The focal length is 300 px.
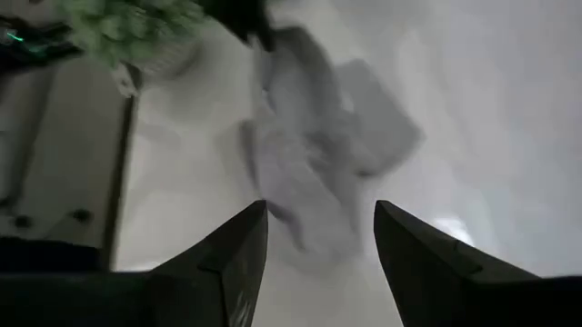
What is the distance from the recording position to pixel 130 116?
0.39 meters

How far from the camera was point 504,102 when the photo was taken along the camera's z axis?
0.26 m

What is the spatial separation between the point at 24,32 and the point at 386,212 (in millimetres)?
642

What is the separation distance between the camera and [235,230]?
7.9 cm

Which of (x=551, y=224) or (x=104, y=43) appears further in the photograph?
(x=104, y=43)

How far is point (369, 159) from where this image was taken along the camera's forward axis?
0.917 ft

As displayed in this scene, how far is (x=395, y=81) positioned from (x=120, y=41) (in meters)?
0.29

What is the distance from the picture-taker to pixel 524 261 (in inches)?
8.56

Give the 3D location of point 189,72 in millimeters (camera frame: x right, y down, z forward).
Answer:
(-139, -125, 394)

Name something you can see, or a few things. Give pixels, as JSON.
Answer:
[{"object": "cloth", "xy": [309, 183]}]

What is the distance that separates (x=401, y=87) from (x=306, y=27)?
0.15 meters

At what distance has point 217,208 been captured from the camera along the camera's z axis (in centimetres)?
30.6

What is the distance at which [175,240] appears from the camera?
307mm

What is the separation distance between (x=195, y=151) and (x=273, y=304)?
0.621 feet

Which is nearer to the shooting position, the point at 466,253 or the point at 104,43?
the point at 466,253

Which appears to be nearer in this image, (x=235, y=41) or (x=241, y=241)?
(x=241, y=241)

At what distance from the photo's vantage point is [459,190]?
0.812 ft

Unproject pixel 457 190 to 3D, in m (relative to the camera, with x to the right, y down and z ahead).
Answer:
(0.139, 0.021, 0.248)
